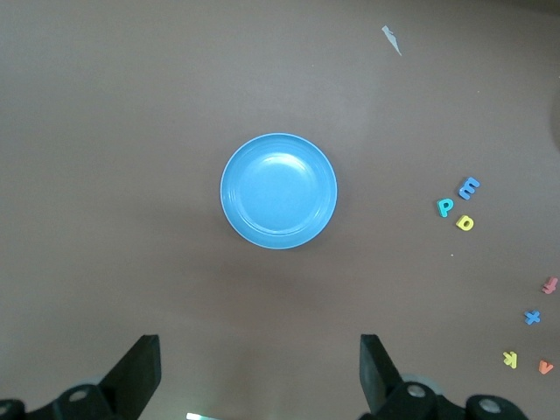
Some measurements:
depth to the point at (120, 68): 55.7 cm.
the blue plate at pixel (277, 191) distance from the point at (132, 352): 47.1 cm.
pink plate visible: False.
